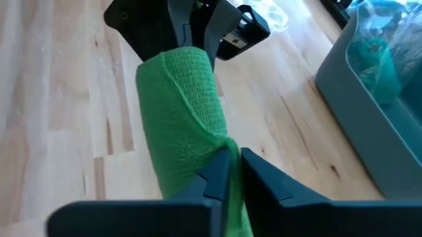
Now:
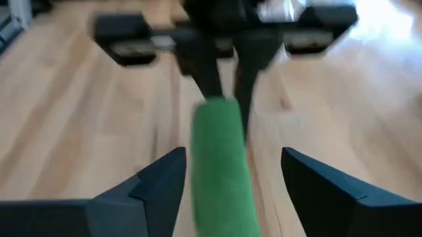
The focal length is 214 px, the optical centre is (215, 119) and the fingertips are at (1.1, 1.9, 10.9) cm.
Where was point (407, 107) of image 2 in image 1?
[302, 88]
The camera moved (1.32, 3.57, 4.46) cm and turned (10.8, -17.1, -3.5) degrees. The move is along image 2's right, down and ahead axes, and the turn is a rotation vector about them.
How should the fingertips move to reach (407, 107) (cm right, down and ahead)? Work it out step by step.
Match in image 1: (302, 88)
Lens distortion: small
Without the rotation = (302, 88) rotated by (-10.8, 17.1, 3.5) degrees = (389, 135)
Disparity in y = 135 − 107 = 28 px
Pixels from centre = 135 − 119 = 16 px
Depth = (focal length × move down − pixels from centre × move ahead) / disparity = (214 × 3.57 − 16 × 4.46) / 28 = (763.98 − 71.36) / 28 = 692.62 / 28 = 24.7 cm
Right of the camera ≈ 22.5 cm
Down from the camera ≈ -1.4 cm
From the fingertips = (right, down, depth) − fingertips = (22.5, -1.4, 24.7) − (1.1, 1.9, 10.9) = (21.4, -3.3, 13.8) cm
Between the fingers? no
